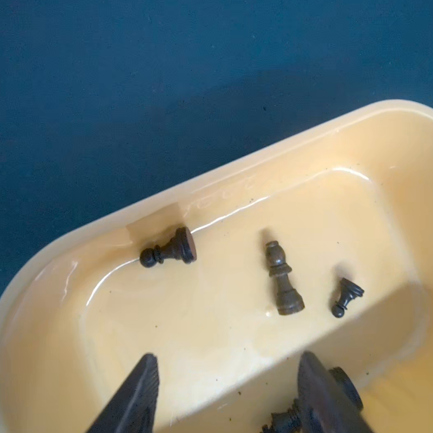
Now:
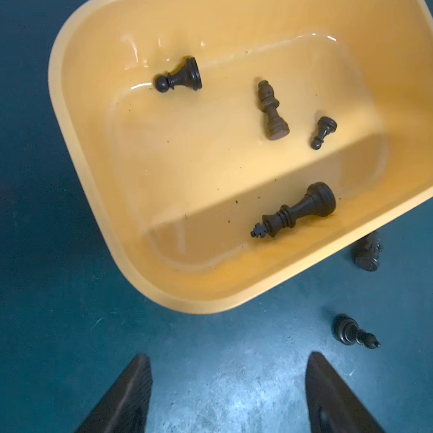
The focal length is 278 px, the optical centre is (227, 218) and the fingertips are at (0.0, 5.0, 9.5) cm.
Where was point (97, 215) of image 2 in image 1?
out of view
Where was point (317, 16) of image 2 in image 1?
[341, 151]
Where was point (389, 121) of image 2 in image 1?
[428, 272]
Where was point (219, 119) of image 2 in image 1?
[218, 290]
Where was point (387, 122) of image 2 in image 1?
[426, 272]
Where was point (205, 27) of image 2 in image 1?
[202, 196]
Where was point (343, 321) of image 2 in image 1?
out of view
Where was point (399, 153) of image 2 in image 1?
out of view
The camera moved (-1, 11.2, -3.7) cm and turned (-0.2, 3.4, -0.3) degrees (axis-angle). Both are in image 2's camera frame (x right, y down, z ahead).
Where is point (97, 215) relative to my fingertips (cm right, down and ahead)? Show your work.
In image 1: out of view, so can't triangulate
Estimated depth ≈ 12.9 cm
Right of the camera = (x - centre x) · depth / focal length = (97 - 227) · 12.9 / 278 = -6.0 cm
Down from the camera = (y - centre y) · depth / focal length = (215 - 218) · 12.9 / 278 = -0.1 cm
Offset = (right, down, depth) - fingertips = (-6.0, -0.1, 12.9) - (0.0, 5.0, 9.5) = (-6.0, -5.1, 3.4) cm
Would closing now pinch that exact spot? no
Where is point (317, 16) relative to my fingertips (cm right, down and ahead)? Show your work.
In image 1: (341, 151)
Lens distortion: small
Without the rotation = (341, 151) rotated by (0.2, -3.4, 0.3) degrees = (323, 152)
Disparity in y = 152 - 16 = 136 px
Pixels from centre = 152 - 218 = -66 px
Depth = (focal length · move down - pixels from centre · move ahead) / disparity = (278 · 11.2 - (-66) · (-3.7)) / 136 = (3113.6 - 244.2) / 136 = 2869.4 / 136 = 21.1 cm
Right of the camera ≈ 6.9 cm
Down from the camera ≈ -14.4 cm
Offset = (right, down, depth) - fingertips = (6.9, -14.4, 21.1) - (0.0, 5.0, 9.5) = (6.9, -19.4, 11.6) cm
Would closing now pinch that exact spot? no
